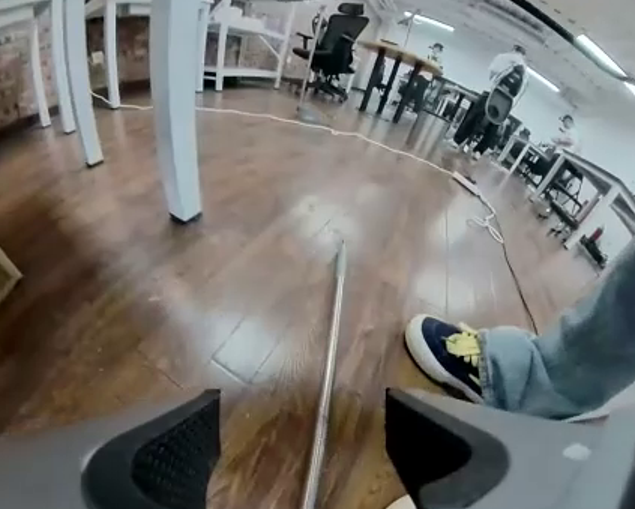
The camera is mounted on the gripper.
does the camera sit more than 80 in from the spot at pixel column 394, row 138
Nope
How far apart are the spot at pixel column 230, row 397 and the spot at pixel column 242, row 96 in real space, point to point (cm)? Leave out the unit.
196.2
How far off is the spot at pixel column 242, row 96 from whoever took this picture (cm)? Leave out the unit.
153.5
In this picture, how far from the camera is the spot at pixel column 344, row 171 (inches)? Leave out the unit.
31.9
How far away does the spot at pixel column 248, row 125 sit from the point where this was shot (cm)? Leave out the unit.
98.6
